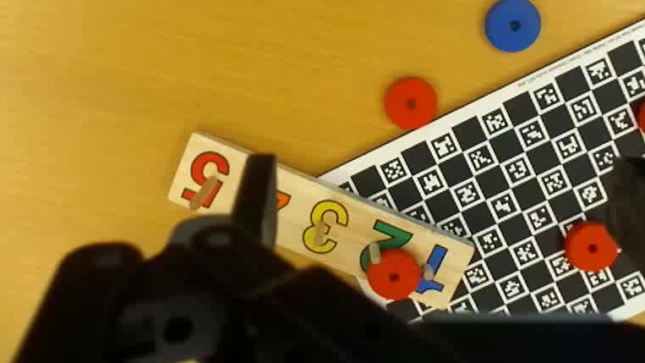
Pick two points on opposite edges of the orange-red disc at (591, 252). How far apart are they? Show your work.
Physical size ≈ 3.6 cm
Edges: (591, 222), (591, 271)
Size in the image = 271 - 222 = 49 px
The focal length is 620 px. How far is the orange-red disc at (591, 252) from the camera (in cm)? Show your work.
Distance from the camera = focal length · physical size / size in the image = 620 · 3.6 / 49 = 45.6 cm
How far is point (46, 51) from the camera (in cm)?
42.8
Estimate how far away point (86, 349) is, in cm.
8.6
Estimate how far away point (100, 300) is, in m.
0.096
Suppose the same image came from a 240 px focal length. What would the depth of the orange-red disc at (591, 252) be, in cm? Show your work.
Distance from the camera = focal length · physical size / size in the image = 240 · 3.6 / 49 = 17.6 cm
